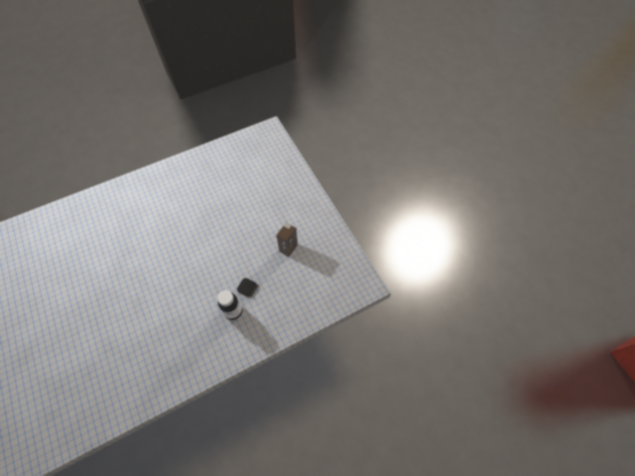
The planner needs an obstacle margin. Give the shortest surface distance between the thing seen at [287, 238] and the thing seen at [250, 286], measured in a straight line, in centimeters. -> 9.5
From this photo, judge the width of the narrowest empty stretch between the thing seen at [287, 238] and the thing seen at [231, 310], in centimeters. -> 15.6
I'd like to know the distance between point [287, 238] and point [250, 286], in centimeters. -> 14.4
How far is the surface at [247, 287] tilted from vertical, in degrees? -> 89
